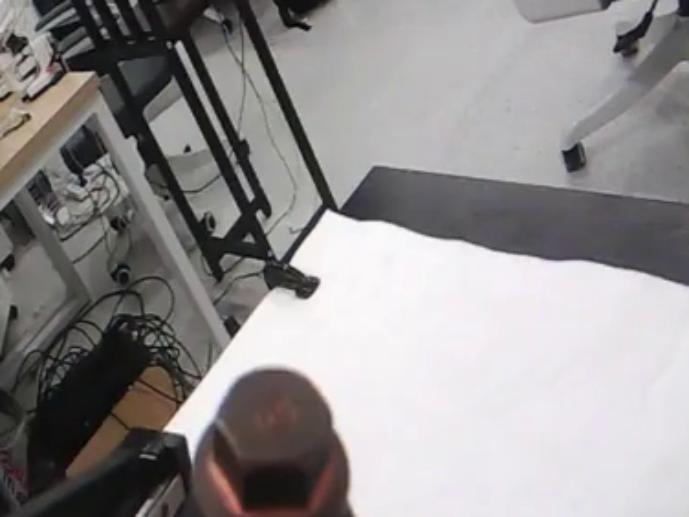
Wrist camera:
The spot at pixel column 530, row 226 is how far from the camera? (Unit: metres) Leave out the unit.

0.71

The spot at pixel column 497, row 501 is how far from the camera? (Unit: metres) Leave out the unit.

0.53

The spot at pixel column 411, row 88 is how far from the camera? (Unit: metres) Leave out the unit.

2.70

